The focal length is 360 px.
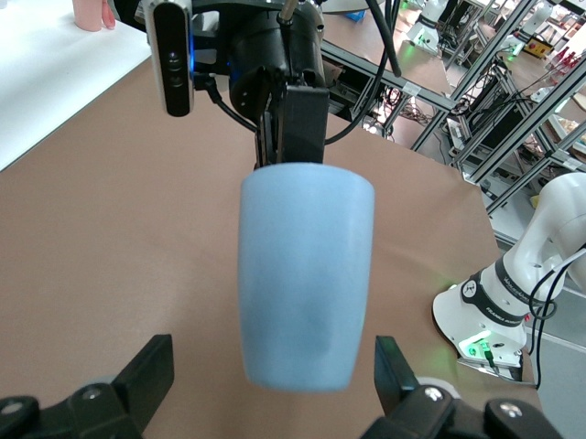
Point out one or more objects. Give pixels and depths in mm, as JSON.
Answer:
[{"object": "cup", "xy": [306, 273], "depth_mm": 228}]

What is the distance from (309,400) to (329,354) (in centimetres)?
41.5

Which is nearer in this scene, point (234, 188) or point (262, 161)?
point (262, 161)

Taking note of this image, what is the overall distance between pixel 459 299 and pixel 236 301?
46.5 centimetres

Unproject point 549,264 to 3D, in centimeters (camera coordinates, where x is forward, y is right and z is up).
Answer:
(60.4, 43.6, -7.1)

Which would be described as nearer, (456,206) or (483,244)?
(483,244)

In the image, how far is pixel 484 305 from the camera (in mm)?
691

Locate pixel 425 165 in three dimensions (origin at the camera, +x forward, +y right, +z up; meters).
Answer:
(1.236, 0.452, 0.201)

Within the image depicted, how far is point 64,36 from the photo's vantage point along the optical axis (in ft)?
3.26

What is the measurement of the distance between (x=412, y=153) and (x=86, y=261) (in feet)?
3.49

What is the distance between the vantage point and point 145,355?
130 mm

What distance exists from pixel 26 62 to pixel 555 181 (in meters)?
1.18

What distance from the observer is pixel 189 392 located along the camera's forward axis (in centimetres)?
53.5

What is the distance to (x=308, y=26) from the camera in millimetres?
291

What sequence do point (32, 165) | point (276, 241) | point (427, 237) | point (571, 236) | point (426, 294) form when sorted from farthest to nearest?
point (427, 237) > point (426, 294) > point (32, 165) > point (571, 236) > point (276, 241)

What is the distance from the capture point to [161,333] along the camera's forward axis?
0.58m

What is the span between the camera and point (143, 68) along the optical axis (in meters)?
1.03

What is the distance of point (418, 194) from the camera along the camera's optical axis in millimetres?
1105
